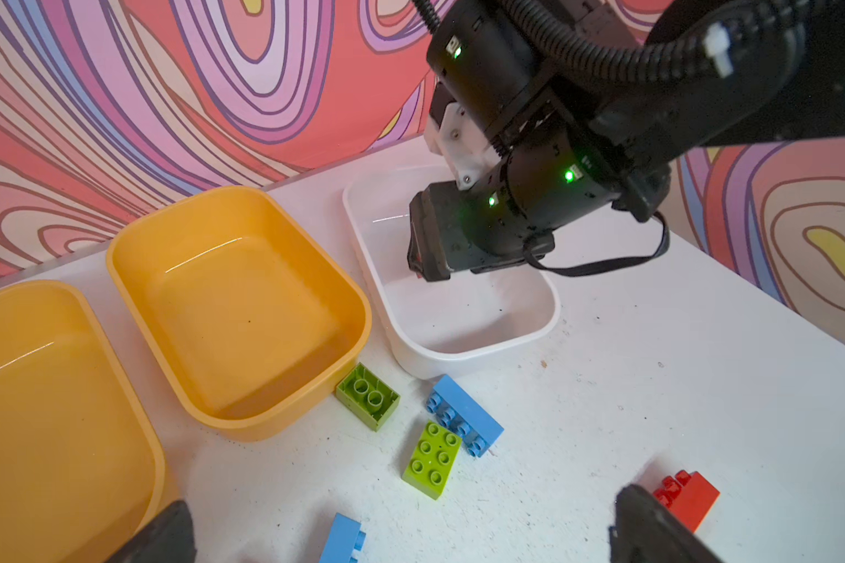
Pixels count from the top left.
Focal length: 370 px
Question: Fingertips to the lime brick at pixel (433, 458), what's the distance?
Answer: 219 mm

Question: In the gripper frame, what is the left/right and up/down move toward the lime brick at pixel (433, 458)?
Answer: 50 mm right / 144 mm down

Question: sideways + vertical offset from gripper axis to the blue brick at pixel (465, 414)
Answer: 78 mm right / 122 mm down

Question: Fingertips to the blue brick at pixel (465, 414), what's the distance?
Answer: 230 mm

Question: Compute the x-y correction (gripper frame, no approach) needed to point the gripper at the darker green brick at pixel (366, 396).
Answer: 3 mm left / 123 mm down

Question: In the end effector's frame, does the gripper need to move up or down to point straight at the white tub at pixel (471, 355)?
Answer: down

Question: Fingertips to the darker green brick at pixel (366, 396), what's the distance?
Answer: 237 mm

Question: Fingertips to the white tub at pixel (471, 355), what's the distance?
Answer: 223 mm

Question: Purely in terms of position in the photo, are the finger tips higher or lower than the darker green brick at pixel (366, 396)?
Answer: lower

